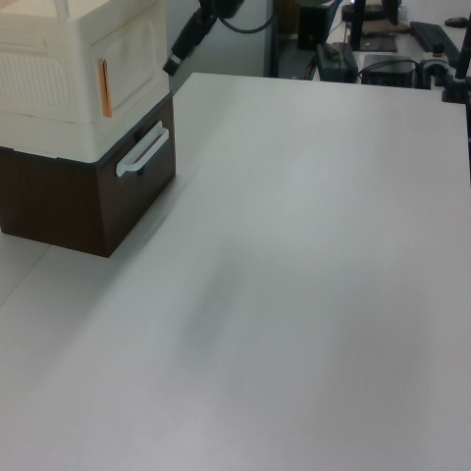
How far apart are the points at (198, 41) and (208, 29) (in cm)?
2.4
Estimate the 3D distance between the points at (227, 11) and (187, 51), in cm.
8.4
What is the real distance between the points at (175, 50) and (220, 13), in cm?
8.7
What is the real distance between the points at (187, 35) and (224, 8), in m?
0.068
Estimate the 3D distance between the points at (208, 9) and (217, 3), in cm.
1.6
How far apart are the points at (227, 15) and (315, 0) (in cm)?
17.2
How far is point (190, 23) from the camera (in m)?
0.901
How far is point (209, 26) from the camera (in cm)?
94.6
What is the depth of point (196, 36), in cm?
90.8
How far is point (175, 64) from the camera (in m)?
0.960
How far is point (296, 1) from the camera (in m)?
0.798
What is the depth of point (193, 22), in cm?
90.2
